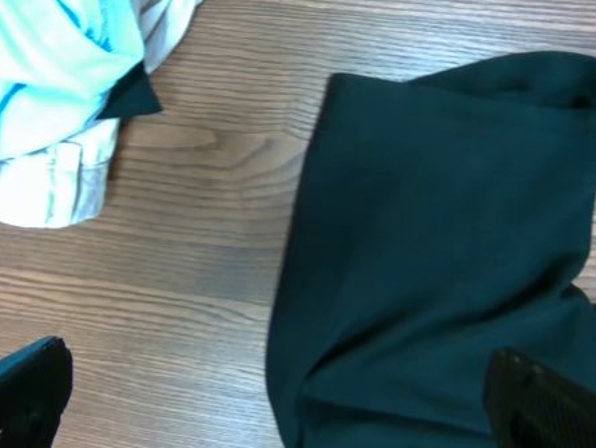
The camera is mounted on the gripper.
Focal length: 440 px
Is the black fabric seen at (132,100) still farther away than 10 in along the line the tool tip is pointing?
nope
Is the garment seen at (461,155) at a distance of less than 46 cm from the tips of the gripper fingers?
yep
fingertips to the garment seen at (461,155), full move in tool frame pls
right by 4.9 in, down by 1.0 in, forward by 8.3 in
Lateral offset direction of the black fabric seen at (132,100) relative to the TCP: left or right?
left
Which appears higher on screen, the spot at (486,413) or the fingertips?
the fingertips
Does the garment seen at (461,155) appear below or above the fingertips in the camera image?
above
